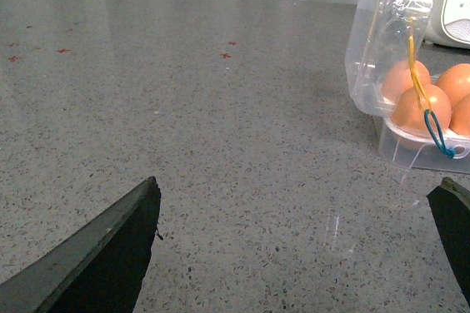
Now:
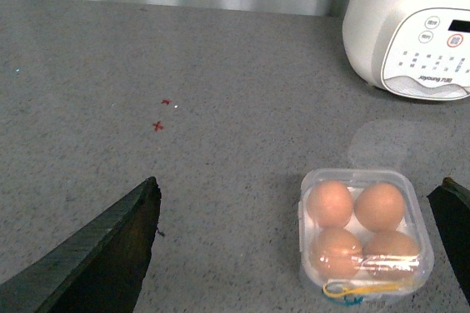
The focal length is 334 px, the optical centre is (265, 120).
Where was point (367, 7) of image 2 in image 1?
out of view
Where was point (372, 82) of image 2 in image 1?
[432, 38]
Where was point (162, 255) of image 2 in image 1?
[235, 126]
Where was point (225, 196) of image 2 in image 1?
[294, 97]
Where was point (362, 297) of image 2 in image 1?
[452, 147]
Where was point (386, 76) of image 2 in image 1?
[446, 20]
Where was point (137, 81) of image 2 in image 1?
[205, 32]
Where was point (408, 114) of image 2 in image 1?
out of view
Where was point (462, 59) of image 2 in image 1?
out of view
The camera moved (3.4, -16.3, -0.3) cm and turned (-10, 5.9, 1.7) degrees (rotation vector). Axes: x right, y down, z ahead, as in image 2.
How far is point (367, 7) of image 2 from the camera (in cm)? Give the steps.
In image 1: out of view, so can't triangulate
Estimated depth ~ 44.7 cm
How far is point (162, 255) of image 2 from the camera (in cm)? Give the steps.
In image 1: (235, 126)
Lens distortion: small
Corrected for the turn = (235, 126) rotated by (10, -5.9, -1.7) degrees = (199, 68)
Shift in y = 68 - 255 = -187 px
Pixels from centre = 68 - 120 = -52 px
Depth = (focal length * move down - pixels from centre * move ahead) / shift = (334 * (-16.3) - (-52) * (-0.3)) / (-187) = (-5444.2 - 15.6) / (-187) = -5459.8 / (-187) = 29.2 cm
